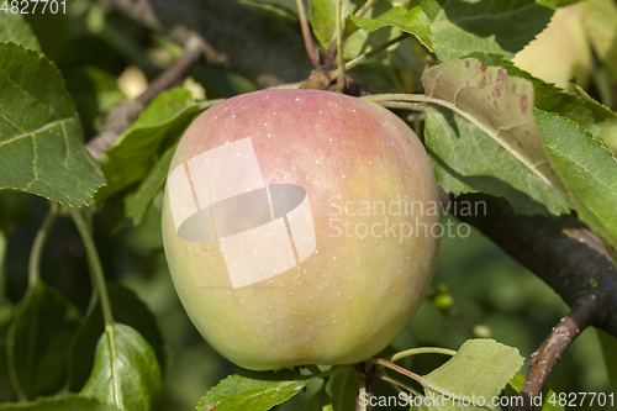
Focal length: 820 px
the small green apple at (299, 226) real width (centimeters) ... 6.5
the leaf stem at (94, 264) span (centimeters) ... 4.0
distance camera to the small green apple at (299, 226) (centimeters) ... 18.8
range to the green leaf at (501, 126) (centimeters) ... 18.5
